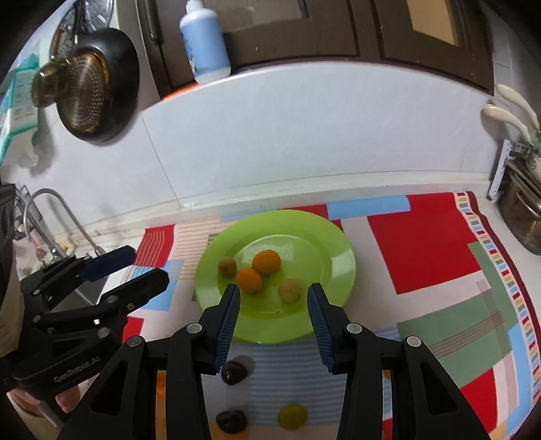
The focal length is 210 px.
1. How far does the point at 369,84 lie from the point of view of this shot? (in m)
0.221 m
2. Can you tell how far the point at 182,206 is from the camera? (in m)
0.380 m
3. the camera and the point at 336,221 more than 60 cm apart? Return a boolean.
false
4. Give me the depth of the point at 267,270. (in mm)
266 mm
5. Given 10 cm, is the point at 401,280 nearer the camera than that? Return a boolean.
false
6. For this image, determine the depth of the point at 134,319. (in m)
0.254 m
